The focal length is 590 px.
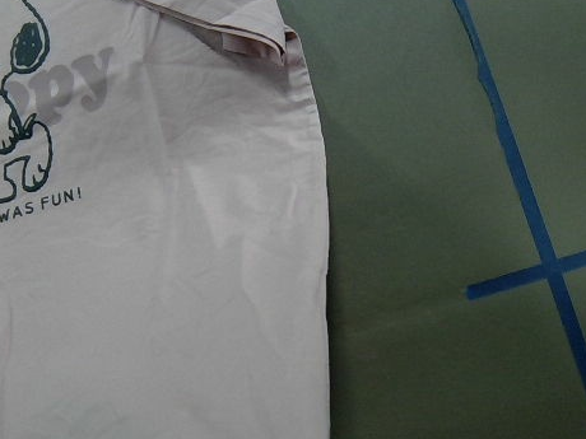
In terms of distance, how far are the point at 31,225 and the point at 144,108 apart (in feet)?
0.39

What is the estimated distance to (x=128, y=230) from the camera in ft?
1.34

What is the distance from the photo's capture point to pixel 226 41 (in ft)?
1.41

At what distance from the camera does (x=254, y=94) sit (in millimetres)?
428

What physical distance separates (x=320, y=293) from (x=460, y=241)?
0.10 metres

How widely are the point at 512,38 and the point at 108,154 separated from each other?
29.6 centimetres

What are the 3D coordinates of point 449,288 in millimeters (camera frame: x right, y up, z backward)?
(106, -47, -405)

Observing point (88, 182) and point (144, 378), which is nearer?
point (144, 378)

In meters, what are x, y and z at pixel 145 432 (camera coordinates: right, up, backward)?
(-0.094, -0.136, -0.374)

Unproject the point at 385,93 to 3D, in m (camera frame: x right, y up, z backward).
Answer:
(0.065, 0.090, -0.421)

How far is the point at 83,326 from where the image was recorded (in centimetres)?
39.6

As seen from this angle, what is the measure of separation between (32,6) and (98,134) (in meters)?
0.12

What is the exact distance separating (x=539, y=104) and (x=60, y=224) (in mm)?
344

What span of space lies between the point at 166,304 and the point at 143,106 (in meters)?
0.15

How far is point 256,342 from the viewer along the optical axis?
0.38 m

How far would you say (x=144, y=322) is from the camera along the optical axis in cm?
39.2

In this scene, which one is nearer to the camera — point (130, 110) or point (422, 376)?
point (422, 376)

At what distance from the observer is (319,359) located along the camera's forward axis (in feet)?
1.22

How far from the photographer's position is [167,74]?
43.1cm

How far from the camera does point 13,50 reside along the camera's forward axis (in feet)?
1.47
